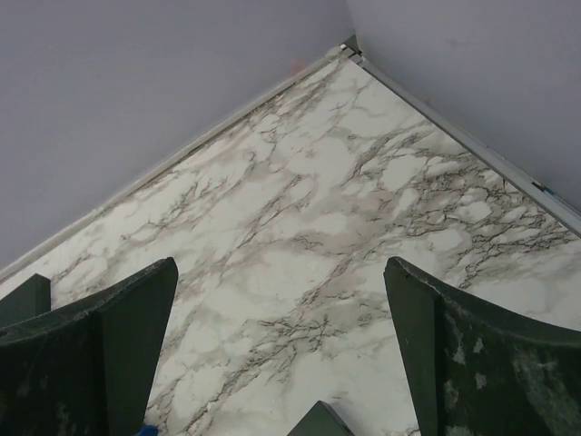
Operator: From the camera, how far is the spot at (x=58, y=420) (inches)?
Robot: 2.9 inches.
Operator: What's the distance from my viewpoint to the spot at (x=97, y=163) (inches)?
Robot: 23.6 inches.
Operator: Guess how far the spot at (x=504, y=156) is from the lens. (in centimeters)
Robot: 38.3 centimeters.
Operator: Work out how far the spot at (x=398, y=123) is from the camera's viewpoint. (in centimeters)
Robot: 45.8 centimeters.
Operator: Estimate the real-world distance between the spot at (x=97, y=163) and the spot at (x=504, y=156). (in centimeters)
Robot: 60.2 centimeters.
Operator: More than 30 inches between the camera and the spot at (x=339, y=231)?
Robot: No.
